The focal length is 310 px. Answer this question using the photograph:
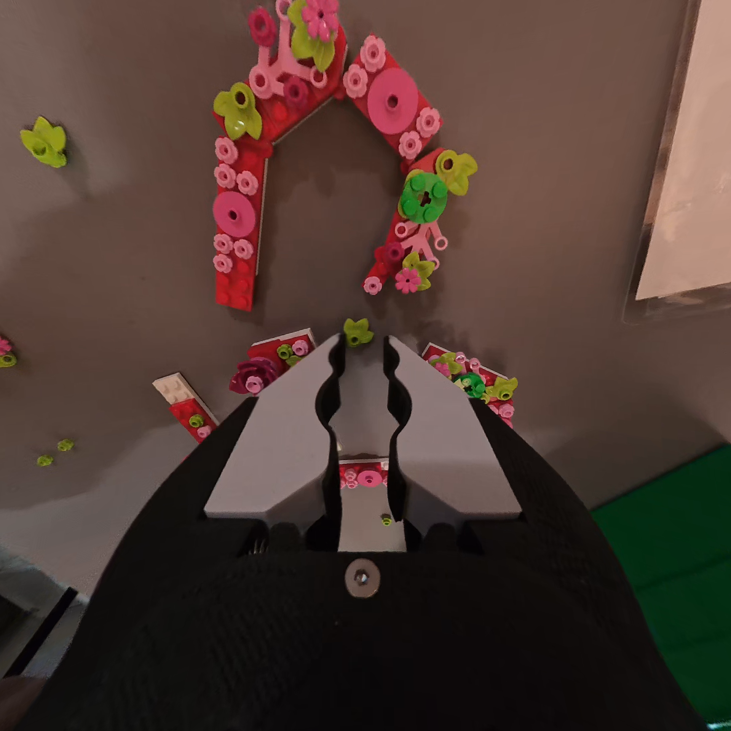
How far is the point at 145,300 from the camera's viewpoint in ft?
0.486

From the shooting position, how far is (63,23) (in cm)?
9.9

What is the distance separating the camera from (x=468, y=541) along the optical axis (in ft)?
0.205

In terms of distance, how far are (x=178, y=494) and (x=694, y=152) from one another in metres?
0.193

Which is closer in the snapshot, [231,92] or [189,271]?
[231,92]

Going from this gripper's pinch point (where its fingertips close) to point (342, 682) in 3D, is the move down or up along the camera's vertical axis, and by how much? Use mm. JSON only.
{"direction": "down", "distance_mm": 55}

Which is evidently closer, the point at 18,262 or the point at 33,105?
the point at 33,105

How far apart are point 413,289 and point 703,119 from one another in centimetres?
11.1

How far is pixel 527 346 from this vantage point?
0.155 meters

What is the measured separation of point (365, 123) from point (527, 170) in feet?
0.205

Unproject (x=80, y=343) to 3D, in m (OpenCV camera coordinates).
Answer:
(-0.151, -0.012, 0.162)

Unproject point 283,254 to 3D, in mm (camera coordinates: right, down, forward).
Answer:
(-36, -49, 135)

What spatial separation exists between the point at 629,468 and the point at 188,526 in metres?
0.248

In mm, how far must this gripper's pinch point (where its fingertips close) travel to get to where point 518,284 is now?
75

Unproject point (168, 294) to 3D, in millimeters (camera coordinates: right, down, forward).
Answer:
(-94, -34, 146)

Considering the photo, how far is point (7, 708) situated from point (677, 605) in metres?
0.488

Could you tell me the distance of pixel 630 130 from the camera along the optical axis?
10.8 centimetres

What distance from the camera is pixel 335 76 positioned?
96mm

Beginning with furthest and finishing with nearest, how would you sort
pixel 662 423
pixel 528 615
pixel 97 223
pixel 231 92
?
pixel 662 423 > pixel 97 223 > pixel 231 92 > pixel 528 615

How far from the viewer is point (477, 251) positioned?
0.432 ft

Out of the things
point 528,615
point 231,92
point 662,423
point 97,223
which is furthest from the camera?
point 662,423

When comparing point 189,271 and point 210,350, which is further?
point 210,350

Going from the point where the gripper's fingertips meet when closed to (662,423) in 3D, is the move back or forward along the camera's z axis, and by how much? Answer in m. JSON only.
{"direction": "forward", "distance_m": 0.024}

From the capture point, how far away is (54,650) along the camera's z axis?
5.290 ft

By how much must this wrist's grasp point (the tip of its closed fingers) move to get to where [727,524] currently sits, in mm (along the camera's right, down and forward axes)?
(191, 97, 8)

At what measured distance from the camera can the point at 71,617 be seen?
65.29 inches

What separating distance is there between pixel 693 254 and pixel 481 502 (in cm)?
14.5
